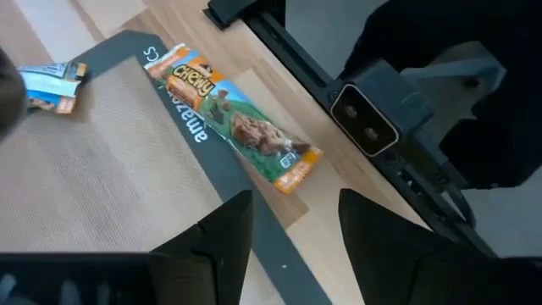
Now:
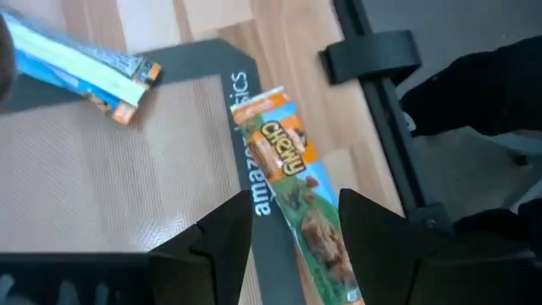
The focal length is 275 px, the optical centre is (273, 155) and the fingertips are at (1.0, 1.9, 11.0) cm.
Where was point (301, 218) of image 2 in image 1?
[229, 126]
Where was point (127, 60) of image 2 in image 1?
[54, 65]
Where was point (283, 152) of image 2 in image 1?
[194, 81]
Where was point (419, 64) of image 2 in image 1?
out of view
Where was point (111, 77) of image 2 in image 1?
[46, 81]
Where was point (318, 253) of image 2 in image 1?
[248, 144]
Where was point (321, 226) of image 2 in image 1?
[243, 122]
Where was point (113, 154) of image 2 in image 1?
[66, 141]
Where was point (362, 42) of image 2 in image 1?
out of view
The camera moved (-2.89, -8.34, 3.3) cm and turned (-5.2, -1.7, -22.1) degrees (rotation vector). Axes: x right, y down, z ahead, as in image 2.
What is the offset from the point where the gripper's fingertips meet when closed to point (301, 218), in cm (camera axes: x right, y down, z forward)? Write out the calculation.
In image 1: (229, 126)
Lens distortion: small
Without the rotation = (229, 126) rotated by (5.2, 1.7, 22.1) degrees = (256, 88)
Disparity in y = 88 - 218 = -130 px
Pixels from centre = 88 - 155 = -67 px
Depth = (focal length × move down - pixels from centre × move ahead) / disparity = (275 × (-8.34) - (-67) × 3.3) / (-130) = (-2293.5 - (-221.1)) / (-130) = -2072.4 / (-130) = 15.9 cm
Right of the camera = (x - centre x) × depth / focal length = (301 - 273) × 15.9 / 275 = 1.6 cm
Down from the camera = (y - centre y) × depth / focal length = (218 - 155) × 15.9 / 275 = 3.6 cm
From the fingertips = (right, down, depth) - fingertips = (1.6, 3.6, 15.9) - (1.0, 1.9, 11.0) = (0.6, 1.7, 4.9) cm
Is that point where the fingertips would close? no
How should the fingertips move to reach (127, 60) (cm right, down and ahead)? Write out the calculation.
In image 1: (54, 65)
Lens distortion: small
Without the rotation = (54, 65) rotated by (5.2, 1.7, 22.1) degrees = (112, -38)
Disparity in y = -38 - 60 = -98 px
Pixels from centre = -38 - 155 = -193 px
Depth = (focal length × move down - pixels from centre × move ahead) / disparity = (275 × (-8.34) - (-193) × 3.3) / (-98) = (-2293.5 - (-636.9)) / (-98) = -1656.6 / (-98) = 16.9 cm
Right of the camera = (x - centre x) × depth / focal length = (127 - 273) × 16.9 / 275 = -9.0 cm
Down from the camera = (y - centre y) × depth / focal length = (60 - 155) × 16.9 / 275 = -5.8 cm
From the fingertips = (right, down, depth) - fingertips = (-9.0, -5.8, 16.9) - (1.0, 1.9, 11.0) = (-10.0, -7.7, 5.9) cm
Is that point where the fingertips would close? no
